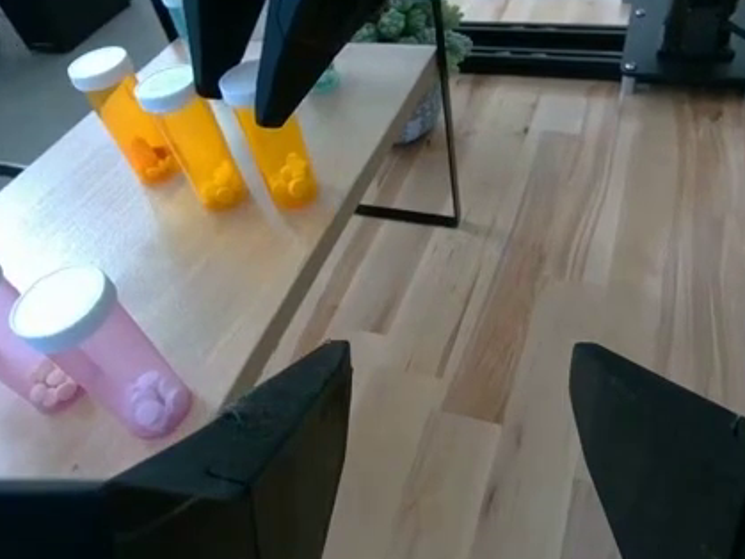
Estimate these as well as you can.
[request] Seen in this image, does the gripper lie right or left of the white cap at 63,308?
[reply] Right.
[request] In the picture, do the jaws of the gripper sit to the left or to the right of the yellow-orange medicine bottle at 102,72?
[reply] Right.
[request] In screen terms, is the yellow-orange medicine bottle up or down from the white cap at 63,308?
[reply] Up.
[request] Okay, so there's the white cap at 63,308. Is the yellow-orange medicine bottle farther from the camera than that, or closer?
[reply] Farther.
